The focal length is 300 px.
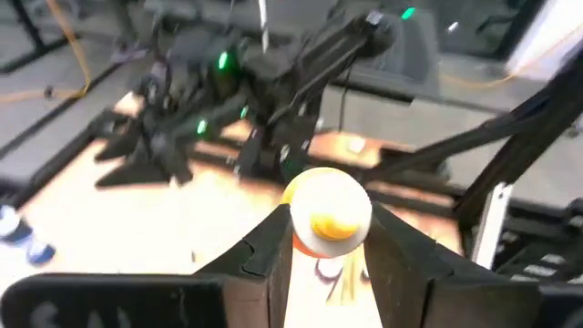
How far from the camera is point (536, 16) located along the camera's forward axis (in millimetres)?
2490

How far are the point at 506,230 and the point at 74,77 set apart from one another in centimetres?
273.8

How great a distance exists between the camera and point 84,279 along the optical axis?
3.4cm

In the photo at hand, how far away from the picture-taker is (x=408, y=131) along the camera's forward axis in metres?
2.003

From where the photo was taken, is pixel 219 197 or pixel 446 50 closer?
pixel 219 197

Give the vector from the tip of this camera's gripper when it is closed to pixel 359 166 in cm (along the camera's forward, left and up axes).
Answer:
(45.3, -11.4, 2.1)

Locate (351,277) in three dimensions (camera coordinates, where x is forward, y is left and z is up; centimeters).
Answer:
(44.3, -8.6, -16.6)

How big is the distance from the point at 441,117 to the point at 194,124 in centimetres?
218.9

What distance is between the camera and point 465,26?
2785 mm

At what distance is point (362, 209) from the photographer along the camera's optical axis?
0.097 m

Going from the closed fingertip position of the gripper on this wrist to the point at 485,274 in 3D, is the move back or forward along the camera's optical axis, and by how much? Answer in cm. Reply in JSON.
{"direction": "back", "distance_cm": 4.8}

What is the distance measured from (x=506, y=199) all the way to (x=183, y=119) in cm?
47.8

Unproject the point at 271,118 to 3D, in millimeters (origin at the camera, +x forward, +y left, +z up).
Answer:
(443, 35, 72)

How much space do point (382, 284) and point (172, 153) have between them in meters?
0.276

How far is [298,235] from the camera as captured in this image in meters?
0.098

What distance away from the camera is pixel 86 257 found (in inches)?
16.85

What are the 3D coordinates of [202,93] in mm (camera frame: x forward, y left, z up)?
(352, 110, 88)

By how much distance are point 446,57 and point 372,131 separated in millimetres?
1573

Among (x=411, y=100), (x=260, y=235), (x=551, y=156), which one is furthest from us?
(x=551, y=156)

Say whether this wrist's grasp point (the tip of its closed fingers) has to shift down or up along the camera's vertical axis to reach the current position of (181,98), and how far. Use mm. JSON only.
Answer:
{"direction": "up", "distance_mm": 99}

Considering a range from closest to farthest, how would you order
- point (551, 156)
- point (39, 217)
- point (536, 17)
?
point (39, 217)
point (551, 156)
point (536, 17)

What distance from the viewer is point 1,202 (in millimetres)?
464

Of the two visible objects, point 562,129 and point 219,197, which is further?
point 219,197

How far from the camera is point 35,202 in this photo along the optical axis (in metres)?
0.482

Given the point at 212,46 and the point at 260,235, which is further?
the point at 212,46

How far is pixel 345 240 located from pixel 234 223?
0.418 metres

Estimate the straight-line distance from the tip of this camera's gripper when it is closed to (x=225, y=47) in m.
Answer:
0.285
